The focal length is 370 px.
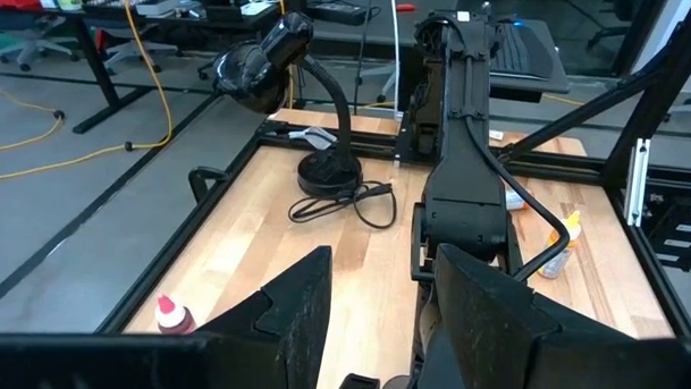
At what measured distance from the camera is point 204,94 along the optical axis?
2.991m

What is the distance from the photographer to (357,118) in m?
0.911

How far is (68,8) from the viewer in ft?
6.582

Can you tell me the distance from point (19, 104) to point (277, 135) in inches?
124.79

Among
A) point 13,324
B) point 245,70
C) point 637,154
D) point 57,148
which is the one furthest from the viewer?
point 57,148

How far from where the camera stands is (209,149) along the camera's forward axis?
235.8 cm

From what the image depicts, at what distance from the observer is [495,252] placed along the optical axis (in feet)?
0.941

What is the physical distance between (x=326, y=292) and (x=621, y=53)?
448.3 centimetres

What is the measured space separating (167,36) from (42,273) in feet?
9.351

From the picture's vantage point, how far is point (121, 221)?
6.084 ft

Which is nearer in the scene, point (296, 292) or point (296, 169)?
point (296, 292)

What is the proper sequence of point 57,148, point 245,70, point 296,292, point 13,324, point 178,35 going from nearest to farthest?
point 296,292, point 245,70, point 13,324, point 57,148, point 178,35

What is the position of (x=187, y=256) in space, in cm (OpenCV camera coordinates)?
(-24.9, 9.9, 58.4)

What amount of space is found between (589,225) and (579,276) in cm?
13.2

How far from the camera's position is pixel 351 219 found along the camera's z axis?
648 millimetres

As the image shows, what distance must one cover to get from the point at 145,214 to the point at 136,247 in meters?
0.230

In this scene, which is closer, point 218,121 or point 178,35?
point 218,121

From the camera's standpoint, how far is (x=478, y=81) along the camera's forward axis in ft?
1.111

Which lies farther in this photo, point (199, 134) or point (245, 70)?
point (199, 134)

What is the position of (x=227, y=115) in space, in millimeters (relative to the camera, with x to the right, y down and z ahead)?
(-862, -581, 2710)

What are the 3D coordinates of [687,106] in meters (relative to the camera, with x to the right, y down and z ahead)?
(2.393, -0.621, 2.500)

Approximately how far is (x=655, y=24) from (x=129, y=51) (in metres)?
4.682

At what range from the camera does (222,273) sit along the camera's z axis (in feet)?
1.836
